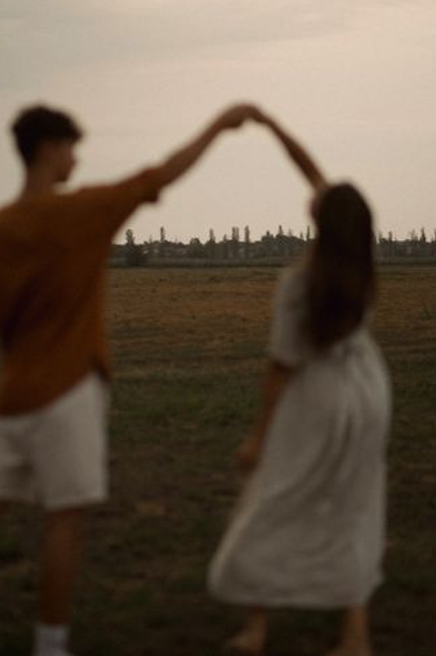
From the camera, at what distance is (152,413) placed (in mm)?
11829

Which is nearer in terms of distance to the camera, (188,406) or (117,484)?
(117,484)

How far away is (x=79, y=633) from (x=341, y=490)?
54.4 inches

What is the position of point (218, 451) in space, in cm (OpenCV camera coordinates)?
(0, 101, 964)

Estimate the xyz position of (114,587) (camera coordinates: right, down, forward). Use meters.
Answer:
(-0.50, 1.26, 5.68)

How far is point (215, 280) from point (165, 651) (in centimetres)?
5719

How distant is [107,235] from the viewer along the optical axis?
12.9ft

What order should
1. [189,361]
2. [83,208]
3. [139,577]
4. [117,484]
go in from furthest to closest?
1. [189,361]
2. [117,484]
3. [139,577]
4. [83,208]

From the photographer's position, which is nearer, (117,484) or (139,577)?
(139,577)

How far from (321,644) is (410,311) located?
94.5 feet

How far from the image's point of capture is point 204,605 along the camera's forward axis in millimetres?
5326

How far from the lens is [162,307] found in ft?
118

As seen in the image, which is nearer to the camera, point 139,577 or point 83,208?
point 83,208

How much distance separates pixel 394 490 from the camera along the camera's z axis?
805cm

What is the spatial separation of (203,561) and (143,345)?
51.6 feet

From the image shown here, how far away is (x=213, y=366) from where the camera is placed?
1729 centimetres

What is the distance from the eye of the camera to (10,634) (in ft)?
15.7

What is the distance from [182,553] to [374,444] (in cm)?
236

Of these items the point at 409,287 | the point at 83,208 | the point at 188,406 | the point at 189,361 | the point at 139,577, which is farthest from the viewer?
the point at 409,287

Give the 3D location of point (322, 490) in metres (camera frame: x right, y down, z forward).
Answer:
(0.38, 0.59, 4.28)

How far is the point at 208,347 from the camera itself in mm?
20944

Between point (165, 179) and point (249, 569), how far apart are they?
144cm

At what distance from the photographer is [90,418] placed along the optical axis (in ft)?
12.9
